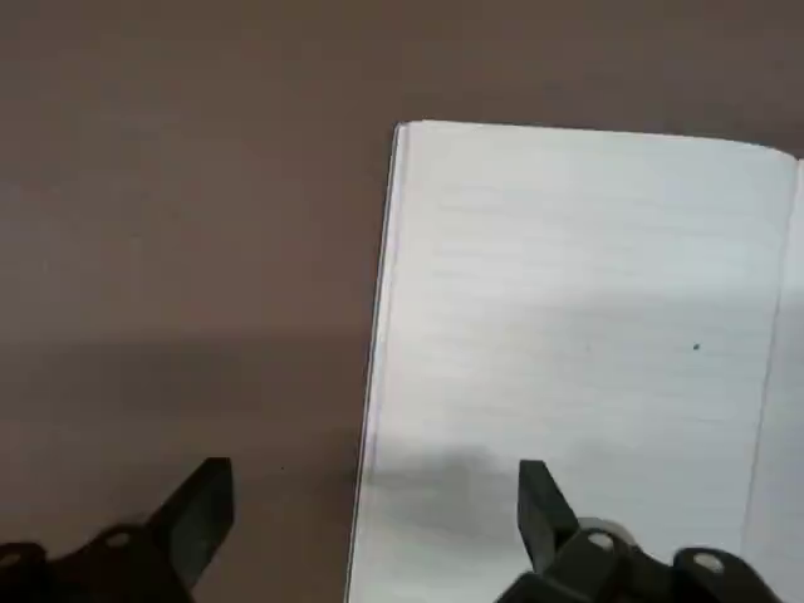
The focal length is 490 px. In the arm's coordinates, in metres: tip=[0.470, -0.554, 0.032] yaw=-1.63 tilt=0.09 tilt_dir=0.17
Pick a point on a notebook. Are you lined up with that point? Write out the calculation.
Notebook: pixel (591, 292)
Going straight down, the gripper lands at: (386, 436)
Offset right in the image ≈ 0.075 m
Offset up in the image ≈ 0.057 m
Image right, in the arm's axes = (cos(yaw), sin(yaw)) = (cos(-1.63), sin(-1.63)) = (-0.059, -0.998)
Image up, in the arm's axes = (-sin(yaw), cos(yaw)) = (0.998, -0.059)
Move = offset right * image right + offset up * image up = 0.075 * (-0.059, -0.998) + 0.057 * (0.998, -0.059) = (0.052, -0.078) m
Target = tip + move = (0.470, -0.554) + (0.052, -0.078) = (0.522, -0.632) m
Distance to move = sqrt(0.052^2 + (-0.078)^2) = 0.094 m
Lined up (within 0.02 m)? 0.094 >= 0.02, so no
